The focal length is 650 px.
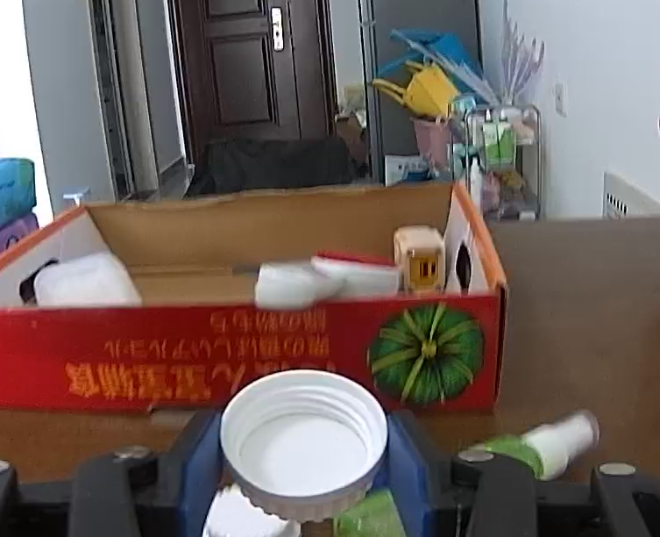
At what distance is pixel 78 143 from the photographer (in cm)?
301.8

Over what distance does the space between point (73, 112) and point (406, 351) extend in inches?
119.84

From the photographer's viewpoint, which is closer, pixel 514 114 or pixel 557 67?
pixel 557 67

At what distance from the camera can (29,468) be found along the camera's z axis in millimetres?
302

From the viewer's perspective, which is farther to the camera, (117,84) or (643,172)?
(117,84)

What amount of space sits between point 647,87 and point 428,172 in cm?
159.0

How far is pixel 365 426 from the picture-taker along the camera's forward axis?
0.139 m

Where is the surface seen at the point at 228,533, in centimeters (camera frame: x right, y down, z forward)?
(-3.9, 10.3, 23.7)

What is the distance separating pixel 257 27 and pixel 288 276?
4.506 metres

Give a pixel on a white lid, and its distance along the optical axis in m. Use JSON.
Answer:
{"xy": [302, 450], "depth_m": 0.136}

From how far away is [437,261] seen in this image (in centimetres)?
46.3

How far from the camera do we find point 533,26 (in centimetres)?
194.0

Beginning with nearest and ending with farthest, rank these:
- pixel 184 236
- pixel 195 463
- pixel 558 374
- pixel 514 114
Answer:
pixel 195 463 → pixel 558 374 → pixel 184 236 → pixel 514 114

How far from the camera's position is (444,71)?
8.363 ft

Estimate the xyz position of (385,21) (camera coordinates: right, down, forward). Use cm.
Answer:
(25.8, -112.6, 283.3)

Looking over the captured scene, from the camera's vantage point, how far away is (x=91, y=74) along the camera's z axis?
3204 millimetres

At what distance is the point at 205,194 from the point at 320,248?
1.339 meters

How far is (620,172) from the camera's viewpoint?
4.495 ft
